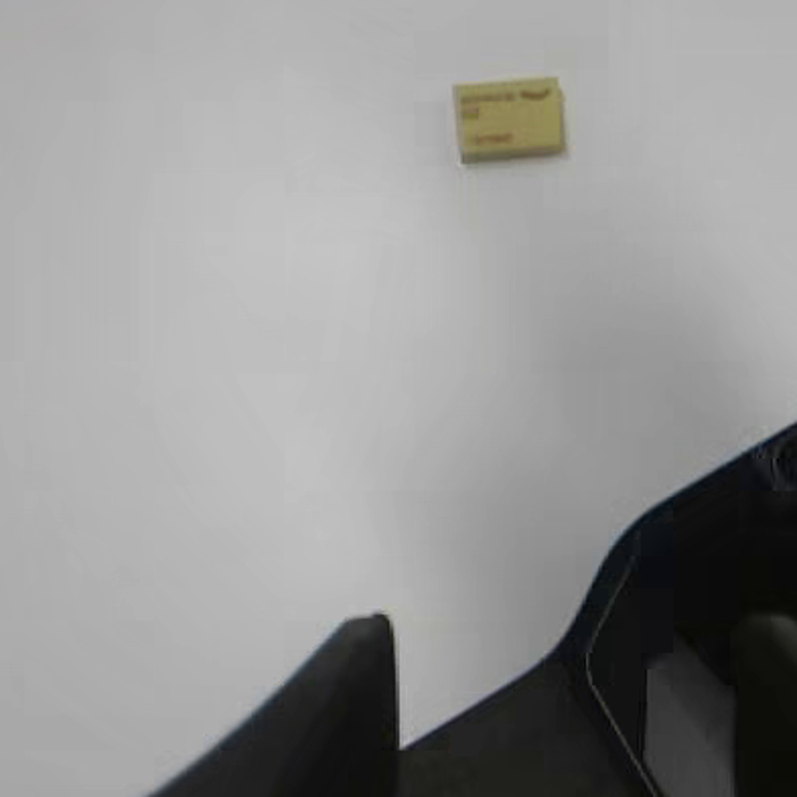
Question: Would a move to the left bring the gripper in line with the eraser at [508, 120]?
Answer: Yep

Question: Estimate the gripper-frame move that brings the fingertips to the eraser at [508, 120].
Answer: Left: 14 mm; up: 50 mm; forward: 211 mm

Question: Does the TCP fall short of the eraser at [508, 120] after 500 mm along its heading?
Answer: Nope

